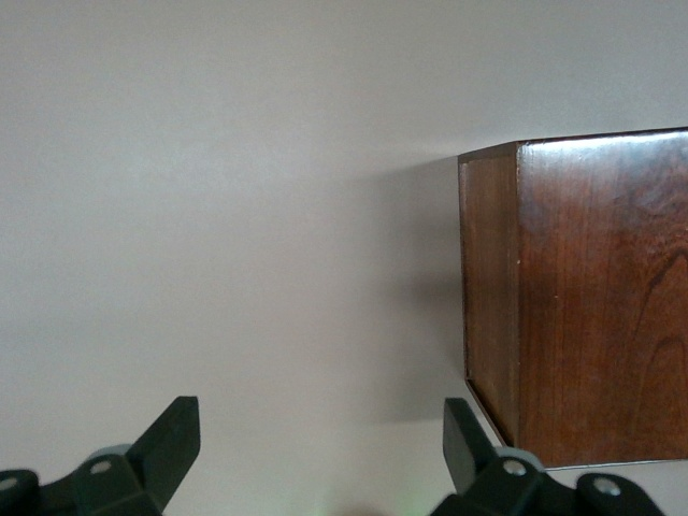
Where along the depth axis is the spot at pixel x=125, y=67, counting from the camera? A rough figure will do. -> 23 inches.
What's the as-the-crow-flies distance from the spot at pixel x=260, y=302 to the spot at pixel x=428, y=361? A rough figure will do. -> 11 inches.
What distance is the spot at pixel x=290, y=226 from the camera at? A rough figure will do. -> 24 inches.
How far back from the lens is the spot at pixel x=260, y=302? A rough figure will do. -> 25 inches.
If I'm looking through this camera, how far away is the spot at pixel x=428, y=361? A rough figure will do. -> 25 inches.
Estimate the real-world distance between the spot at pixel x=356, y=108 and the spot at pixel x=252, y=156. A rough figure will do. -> 6 inches.
